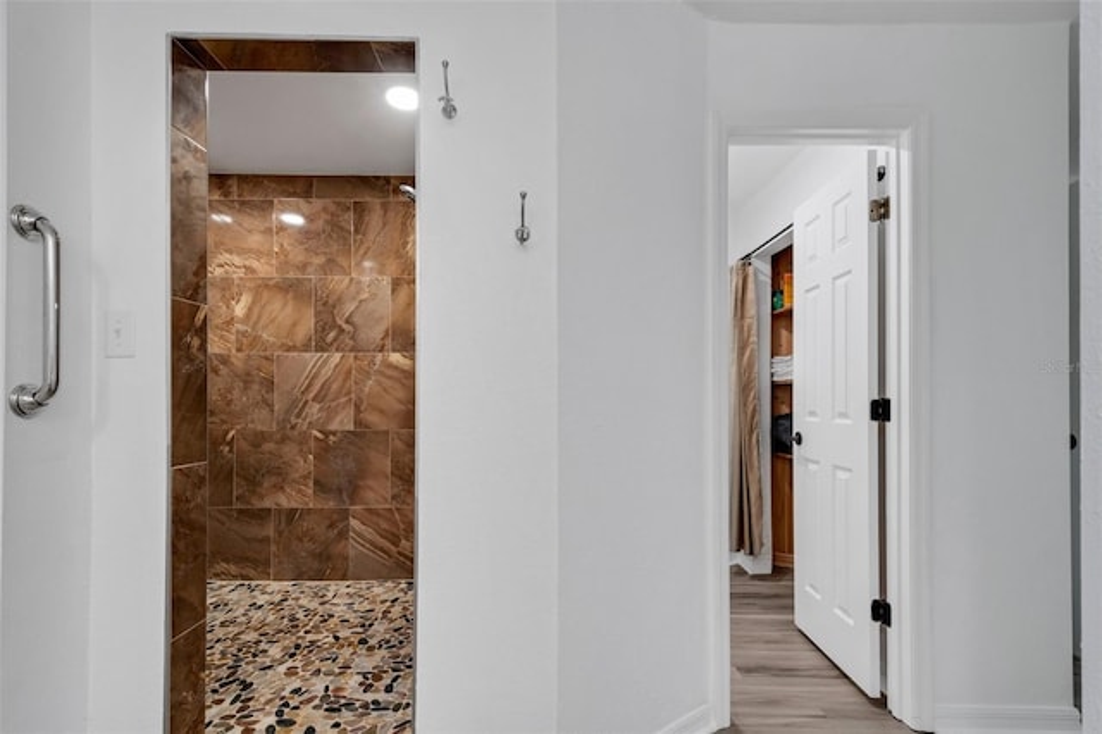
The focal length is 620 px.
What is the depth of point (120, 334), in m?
1.771
